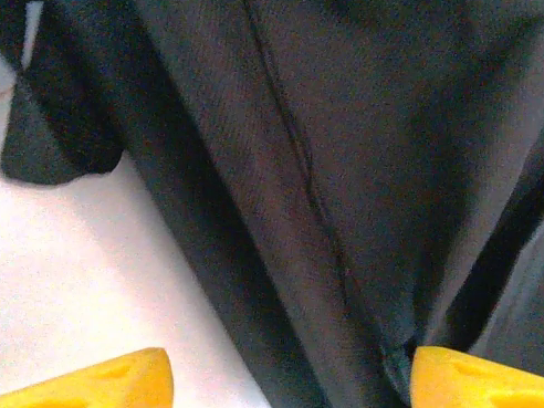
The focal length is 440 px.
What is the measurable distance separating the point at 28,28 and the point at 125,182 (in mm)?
47

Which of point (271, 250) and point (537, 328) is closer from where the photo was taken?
point (271, 250)

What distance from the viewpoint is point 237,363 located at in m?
0.166

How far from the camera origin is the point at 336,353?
0.446 ft

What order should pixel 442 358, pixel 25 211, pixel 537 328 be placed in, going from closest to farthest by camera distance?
1. pixel 442 358
2. pixel 25 211
3. pixel 537 328

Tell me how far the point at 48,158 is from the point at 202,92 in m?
0.046

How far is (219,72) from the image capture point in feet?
0.316

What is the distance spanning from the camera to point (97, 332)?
0.420 feet

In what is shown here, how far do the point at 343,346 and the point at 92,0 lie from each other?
0.119 meters

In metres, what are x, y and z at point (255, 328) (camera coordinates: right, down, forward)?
(-0.005, 0.042, 0.145)

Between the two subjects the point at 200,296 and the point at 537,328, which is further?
the point at 537,328

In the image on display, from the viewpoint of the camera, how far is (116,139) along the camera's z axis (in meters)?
0.121

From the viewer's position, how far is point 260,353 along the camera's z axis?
150 mm

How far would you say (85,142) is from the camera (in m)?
0.116

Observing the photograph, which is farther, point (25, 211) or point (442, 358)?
point (25, 211)

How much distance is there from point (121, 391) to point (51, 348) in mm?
59

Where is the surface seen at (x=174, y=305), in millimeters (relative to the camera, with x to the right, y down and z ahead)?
(-33, 34, 146)

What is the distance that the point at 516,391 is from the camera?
0.069m

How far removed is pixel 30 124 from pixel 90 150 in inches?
0.60

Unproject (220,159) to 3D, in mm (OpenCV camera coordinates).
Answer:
(-12, -11, 104)

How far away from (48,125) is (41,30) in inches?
0.93

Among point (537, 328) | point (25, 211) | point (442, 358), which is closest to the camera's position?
point (442, 358)

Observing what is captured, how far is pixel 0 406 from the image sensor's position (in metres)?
0.069
